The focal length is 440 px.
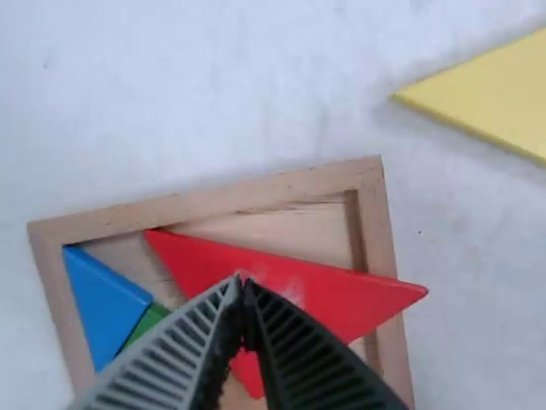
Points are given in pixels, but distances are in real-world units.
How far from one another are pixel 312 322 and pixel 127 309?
0.246 feet

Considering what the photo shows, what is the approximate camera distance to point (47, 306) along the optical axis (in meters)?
0.158

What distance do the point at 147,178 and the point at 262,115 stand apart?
0.145 feet

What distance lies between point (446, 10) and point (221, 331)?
119mm

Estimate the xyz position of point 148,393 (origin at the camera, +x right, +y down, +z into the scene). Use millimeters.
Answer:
(-23, 35, 82)

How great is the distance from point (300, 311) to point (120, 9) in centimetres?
10.8

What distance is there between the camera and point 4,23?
0.465 feet

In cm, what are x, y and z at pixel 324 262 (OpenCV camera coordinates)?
(1.8, 2.0, 15.4)

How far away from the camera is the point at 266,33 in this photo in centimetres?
14.3

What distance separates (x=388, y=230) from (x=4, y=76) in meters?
0.135

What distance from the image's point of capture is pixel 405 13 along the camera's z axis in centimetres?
14.2

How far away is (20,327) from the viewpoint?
159mm

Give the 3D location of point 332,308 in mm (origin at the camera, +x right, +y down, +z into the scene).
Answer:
(20, 34, 147)

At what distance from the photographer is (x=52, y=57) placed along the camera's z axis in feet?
0.471

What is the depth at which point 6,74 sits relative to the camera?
144 millimetres

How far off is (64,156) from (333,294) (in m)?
0.101

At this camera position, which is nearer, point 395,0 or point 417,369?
point 395,0

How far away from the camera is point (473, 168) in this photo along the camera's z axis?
0.151m

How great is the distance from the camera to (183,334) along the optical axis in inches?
3.86
